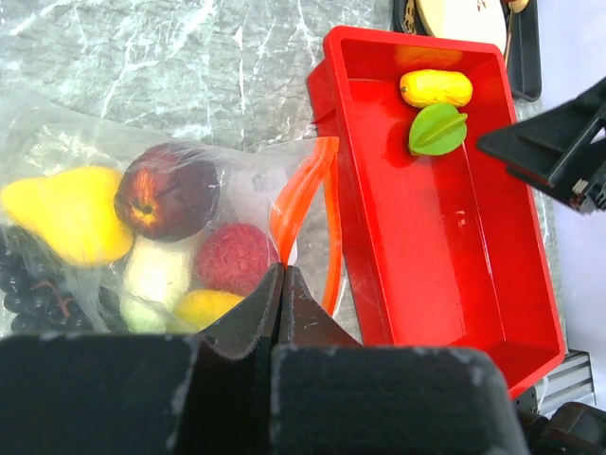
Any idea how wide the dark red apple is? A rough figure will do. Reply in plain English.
The span of the dark red apple from edge to edge is 0.07 metres.
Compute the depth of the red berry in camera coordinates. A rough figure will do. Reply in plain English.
The range from the camera to the red berry is 0.28 metres.
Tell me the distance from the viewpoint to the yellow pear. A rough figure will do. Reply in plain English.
The yellow pear has a depth from the camera of 0.26 metres.
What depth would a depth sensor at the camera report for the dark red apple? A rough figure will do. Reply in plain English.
The camera sees the dark red apple at a depth of 0.28 metres.
